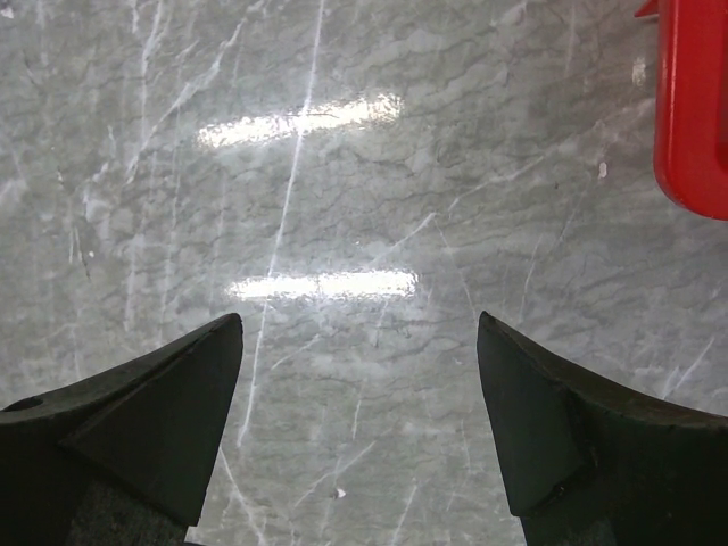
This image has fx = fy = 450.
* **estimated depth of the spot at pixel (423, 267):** 25 cm
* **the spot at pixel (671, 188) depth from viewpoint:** 14 cm
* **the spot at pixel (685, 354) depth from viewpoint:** 22 cm
